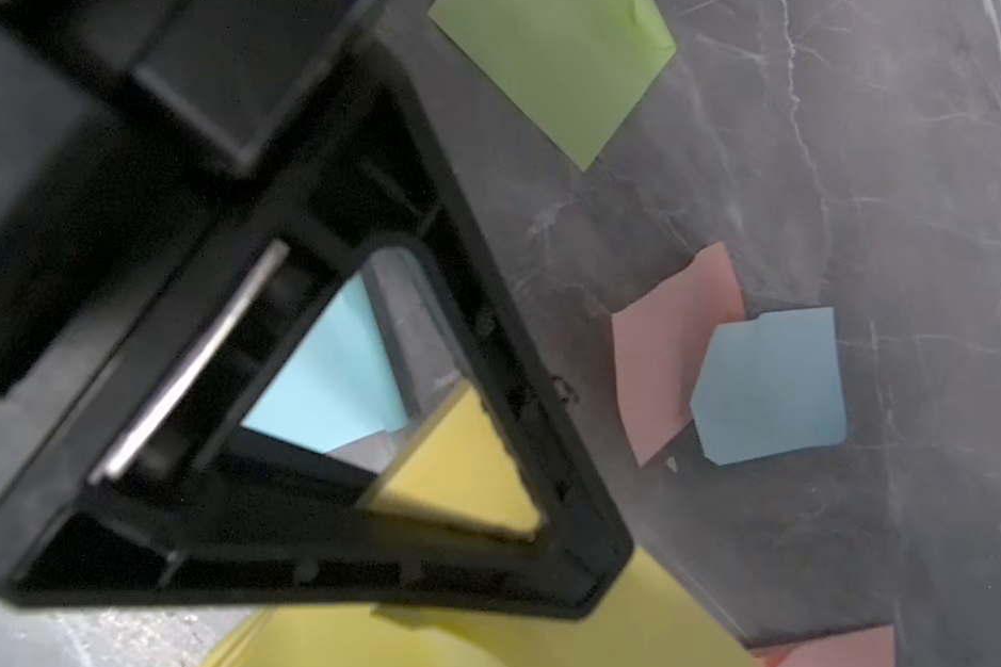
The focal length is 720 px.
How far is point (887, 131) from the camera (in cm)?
29.3
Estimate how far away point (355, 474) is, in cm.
11.2
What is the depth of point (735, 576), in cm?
27.2
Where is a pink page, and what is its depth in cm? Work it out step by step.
Pixel: (666, 326)
Edge pixels: (622, 421), (719, 243)
Size in pixels = sqrt((719 - 622)^2 + (421 - 243)^2) = 203 px
Actual size ≈ 7.3 cm
Depth = focal length * actual size / size in pixels = 720 * 7.3 / 203 = 25.9 cm
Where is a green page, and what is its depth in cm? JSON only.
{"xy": [546, 11], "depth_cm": 25.3}
